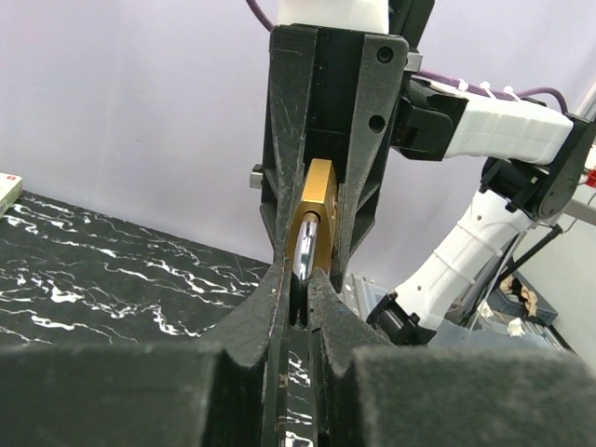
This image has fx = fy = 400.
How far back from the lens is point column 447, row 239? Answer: Around 53.0 cm
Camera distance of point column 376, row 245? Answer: Around 84.8 cm
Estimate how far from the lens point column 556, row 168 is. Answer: Around 43.9 cm
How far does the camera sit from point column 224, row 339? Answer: Around 7.9 cm
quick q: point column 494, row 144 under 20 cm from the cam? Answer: No
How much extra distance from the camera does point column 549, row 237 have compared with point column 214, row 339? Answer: Around 154.1 cm
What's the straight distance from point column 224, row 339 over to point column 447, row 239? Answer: Around 49.8 cm
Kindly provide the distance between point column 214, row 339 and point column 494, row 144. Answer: Around 38.6 cm
